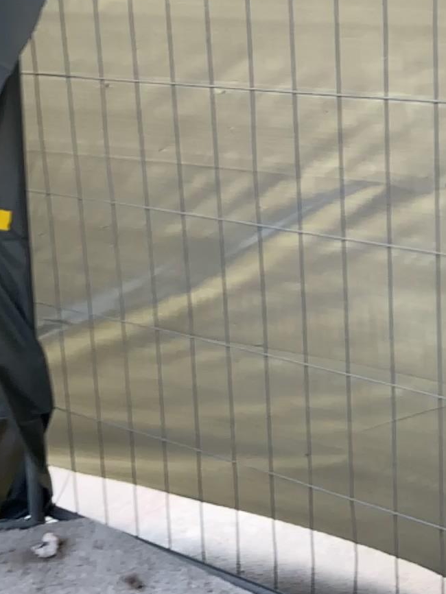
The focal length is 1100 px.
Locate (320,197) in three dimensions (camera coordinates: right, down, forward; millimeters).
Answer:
(240, -243, 2681)

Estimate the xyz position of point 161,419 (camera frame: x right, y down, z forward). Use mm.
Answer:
(-173, 342, 3168)

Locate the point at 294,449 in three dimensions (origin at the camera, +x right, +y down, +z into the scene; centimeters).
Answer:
(20, 41, 300)

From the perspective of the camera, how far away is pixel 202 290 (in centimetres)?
298

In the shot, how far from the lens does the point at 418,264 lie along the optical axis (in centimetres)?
261

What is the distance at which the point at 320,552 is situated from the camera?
2.98 m

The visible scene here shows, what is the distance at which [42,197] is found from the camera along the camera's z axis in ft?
10.4

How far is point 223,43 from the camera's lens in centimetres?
266

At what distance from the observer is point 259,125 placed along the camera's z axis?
2.70 meters

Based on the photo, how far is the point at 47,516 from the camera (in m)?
2.90

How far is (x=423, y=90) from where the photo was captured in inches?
93.2

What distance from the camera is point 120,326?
3141 millimetres
